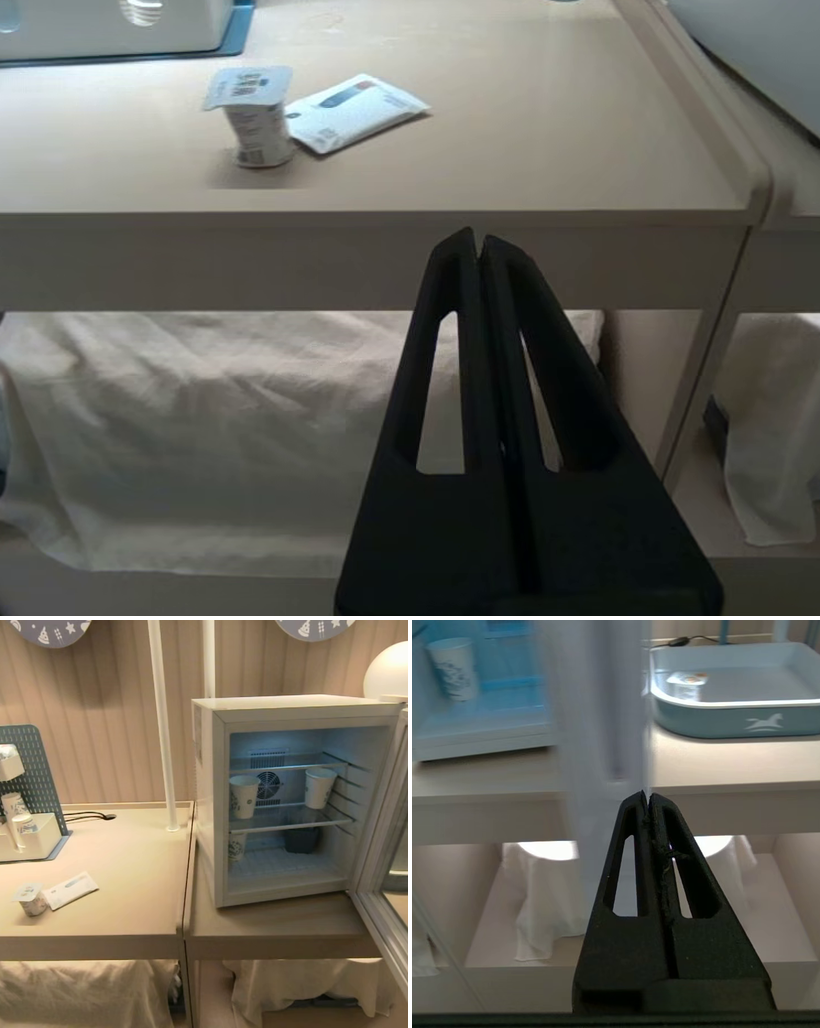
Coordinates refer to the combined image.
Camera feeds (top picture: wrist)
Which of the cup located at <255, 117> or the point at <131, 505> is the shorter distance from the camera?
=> cup located at <255, 117>
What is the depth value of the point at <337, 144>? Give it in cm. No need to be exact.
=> 58
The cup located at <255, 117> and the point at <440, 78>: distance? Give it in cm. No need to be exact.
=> 23
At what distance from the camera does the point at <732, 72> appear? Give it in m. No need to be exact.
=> 0.69
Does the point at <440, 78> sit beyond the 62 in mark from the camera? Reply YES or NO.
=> NO
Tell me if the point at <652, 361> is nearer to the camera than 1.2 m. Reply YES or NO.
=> YES
